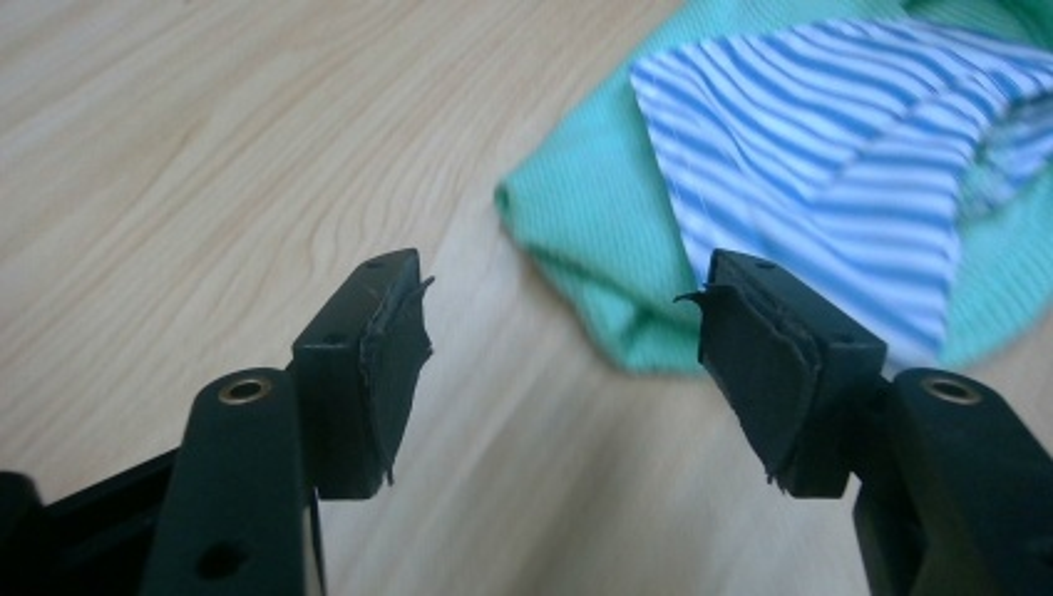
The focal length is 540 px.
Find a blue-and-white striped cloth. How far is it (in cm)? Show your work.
Pixel: (850, 132)
Edge pixels: (637, 64), (983, 215)
Size in pixels = √((983 - 637)² + (215 - 64)²) = 378 px
Physical size ≈ 10.5 cm
Distance = focal length · physical size / size in pixels = 540 · 10.5 / 378 = 15.0 cm
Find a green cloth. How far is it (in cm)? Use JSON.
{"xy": [582, 204], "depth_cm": 15.0}
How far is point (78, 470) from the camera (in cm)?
13.4
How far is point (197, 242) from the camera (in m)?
0.17
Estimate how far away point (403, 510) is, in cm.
12.5
